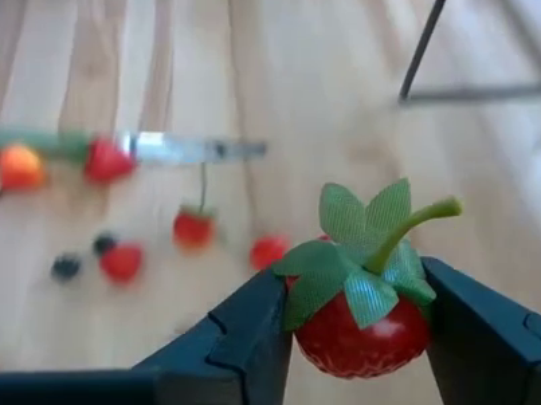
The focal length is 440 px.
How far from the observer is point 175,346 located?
67mm

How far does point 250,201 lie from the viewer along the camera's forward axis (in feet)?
1.068

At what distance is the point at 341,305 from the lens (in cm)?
9.1

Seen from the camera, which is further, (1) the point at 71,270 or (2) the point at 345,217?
(1) the point at 71,270

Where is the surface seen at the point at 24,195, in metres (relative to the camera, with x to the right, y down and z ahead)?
(-0.170, -0.005, 0.327)

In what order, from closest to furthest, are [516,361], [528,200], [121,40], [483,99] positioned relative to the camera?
[516,361] < [528,200] < [483,99] < [121,40]

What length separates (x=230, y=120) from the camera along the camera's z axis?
1.199ft

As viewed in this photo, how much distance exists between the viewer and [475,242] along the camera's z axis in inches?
12.14

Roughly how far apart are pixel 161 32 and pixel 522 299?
379mm

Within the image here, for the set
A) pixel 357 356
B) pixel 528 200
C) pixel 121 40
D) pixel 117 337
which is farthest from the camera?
pixel 121 40

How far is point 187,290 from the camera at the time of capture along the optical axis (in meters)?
0.291

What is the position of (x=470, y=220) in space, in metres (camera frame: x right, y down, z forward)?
(0.152, 0.014, 0.318)

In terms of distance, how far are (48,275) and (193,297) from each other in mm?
93

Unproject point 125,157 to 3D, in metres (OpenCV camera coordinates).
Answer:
(-0.102, -0.032, 0.327)

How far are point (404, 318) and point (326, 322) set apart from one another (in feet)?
0.054

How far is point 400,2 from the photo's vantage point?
0.455 m

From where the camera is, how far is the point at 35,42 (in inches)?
16.08

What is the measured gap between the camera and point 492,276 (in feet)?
0.965

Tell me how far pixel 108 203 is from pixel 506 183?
12.02 inches

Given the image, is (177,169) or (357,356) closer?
(357,356)

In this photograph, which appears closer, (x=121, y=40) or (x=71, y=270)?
(x=71, y=270)

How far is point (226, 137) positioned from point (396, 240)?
27.5cm

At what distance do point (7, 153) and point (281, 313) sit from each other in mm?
298
